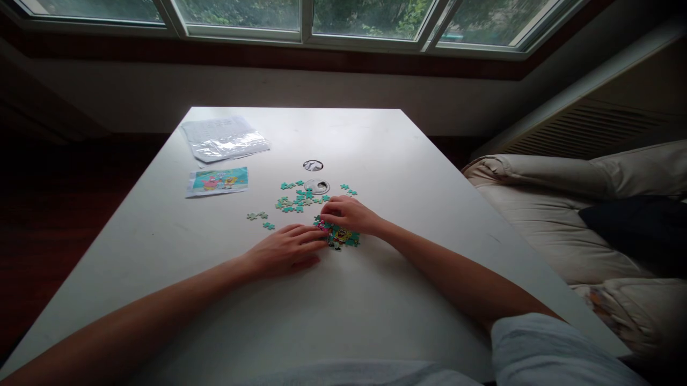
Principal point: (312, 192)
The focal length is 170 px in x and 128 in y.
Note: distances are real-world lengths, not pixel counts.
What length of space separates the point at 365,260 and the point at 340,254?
4.8 centimetres

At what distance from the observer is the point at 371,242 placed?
1.168ft

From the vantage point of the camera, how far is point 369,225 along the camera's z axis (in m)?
0.302

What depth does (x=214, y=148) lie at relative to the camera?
523mm

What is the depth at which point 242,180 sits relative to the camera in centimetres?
45.3

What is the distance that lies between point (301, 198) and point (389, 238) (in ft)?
0.736

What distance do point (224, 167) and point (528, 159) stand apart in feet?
5.301

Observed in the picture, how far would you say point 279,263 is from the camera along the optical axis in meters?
0.271

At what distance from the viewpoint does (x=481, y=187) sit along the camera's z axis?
3.646 feet

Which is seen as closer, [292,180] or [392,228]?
[392,228]

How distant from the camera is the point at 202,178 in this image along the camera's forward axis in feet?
1.489

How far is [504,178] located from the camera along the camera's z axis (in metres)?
1.036

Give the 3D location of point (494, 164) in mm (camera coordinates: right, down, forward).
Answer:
(1140, -230, 1051)

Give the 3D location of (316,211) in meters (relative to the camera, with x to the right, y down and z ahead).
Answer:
(0.008, 0.061, 0.400)

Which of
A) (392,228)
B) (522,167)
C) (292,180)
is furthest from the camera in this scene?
(522,167)

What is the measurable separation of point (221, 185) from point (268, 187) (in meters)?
0.124

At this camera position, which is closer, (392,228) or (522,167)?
(392,228)

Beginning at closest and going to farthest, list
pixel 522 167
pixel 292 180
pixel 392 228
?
pixel 392 228
pixel 292 180
pixel 522 167

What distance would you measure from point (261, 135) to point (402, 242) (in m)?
0.582

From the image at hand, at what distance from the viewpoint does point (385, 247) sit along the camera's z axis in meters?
0.350

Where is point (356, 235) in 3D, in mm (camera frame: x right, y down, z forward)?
(94, 125, 364)

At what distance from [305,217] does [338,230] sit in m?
0.084
